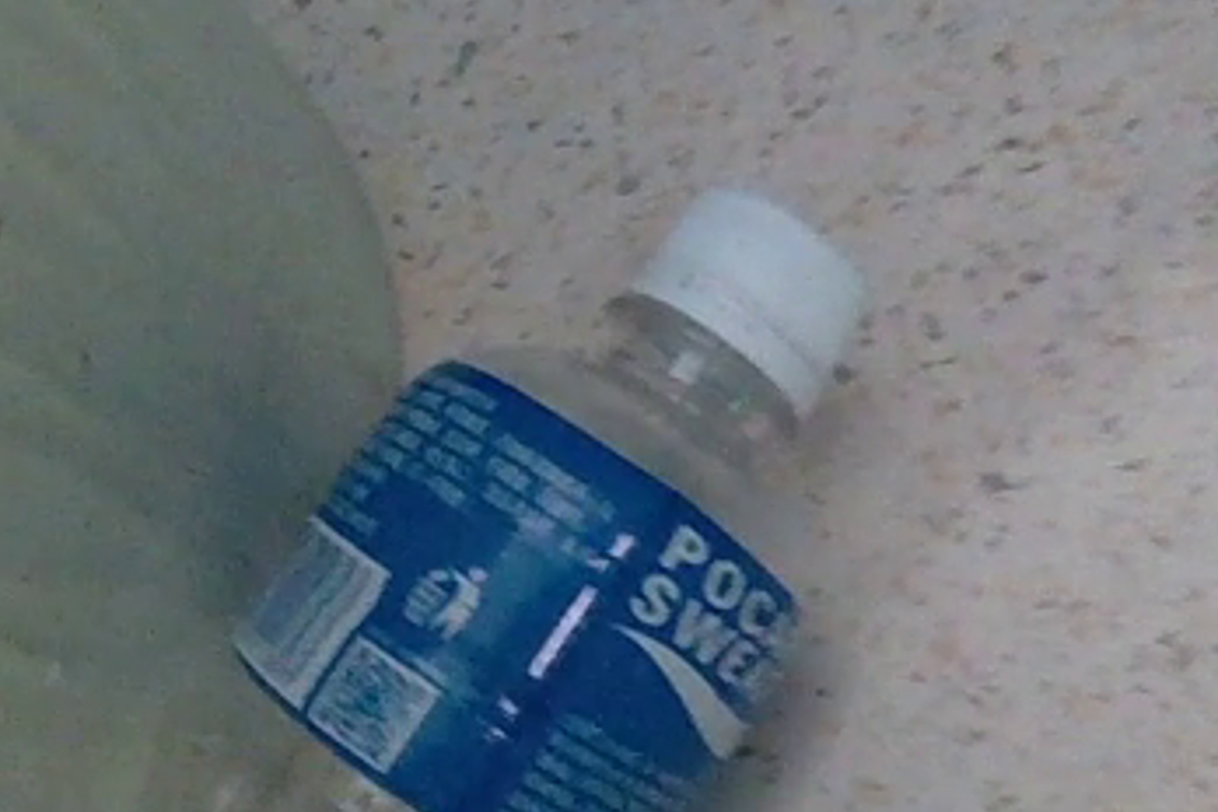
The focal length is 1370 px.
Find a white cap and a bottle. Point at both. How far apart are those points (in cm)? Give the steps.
White cap: at (743, 267), depth ≈ 17.6 cm
Bottle: at (526, 624), depth ≈ 15.5 cm
Offset across the image ≈ 5.1 cm
Depth offset = 17.6 - 15.5 = 2.1 cm
Distance = √(offset across the image² + depth offset²) = √(5.1² + 2.1²) = 5.5 cm
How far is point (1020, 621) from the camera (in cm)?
20.5
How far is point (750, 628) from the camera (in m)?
0.168
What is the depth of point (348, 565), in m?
0.160
